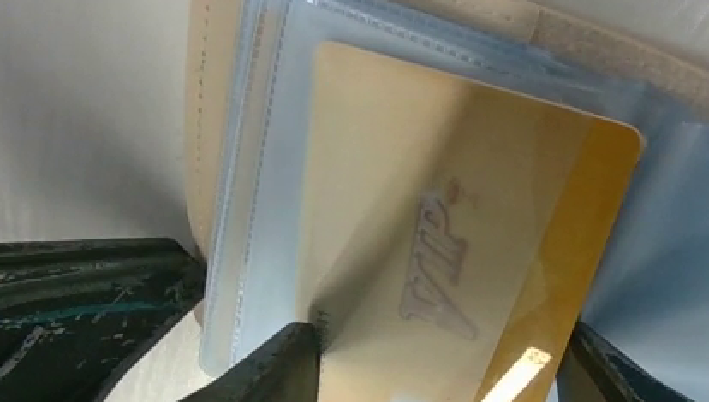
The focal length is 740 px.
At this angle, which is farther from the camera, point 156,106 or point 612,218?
point 156,106

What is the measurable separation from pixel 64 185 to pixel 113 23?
0.160 ft

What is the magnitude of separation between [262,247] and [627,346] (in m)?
0.074

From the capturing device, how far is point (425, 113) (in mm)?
125

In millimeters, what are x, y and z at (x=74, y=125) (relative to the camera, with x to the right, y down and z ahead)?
(-62, -17, 177)

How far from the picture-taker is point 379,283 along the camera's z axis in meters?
0.141

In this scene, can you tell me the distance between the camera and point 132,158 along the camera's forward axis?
6.87 inches

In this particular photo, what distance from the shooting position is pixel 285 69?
0.436ft

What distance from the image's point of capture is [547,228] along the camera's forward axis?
0.124 meters

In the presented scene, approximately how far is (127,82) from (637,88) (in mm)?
105

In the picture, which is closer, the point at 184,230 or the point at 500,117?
the point at 500,117

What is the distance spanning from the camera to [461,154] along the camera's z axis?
12.5cm

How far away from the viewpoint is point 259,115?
138mm

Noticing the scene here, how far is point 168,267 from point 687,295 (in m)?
0.108

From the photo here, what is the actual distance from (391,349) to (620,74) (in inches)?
2.69

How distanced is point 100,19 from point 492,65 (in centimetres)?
8.4

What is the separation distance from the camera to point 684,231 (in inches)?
4.80

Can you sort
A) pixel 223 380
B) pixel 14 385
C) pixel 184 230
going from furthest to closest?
1. pixel 184 230
2. pixel 14 385
3. pixel 223 380

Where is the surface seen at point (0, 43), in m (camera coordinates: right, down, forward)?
(-0.077, -0.034, 0.174)

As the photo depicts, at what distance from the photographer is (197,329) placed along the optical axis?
0.635ft

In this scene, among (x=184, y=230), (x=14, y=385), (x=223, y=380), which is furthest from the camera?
(x=184, y=230)

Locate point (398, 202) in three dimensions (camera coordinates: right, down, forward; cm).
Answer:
(0.8, 0.0, 13.3)
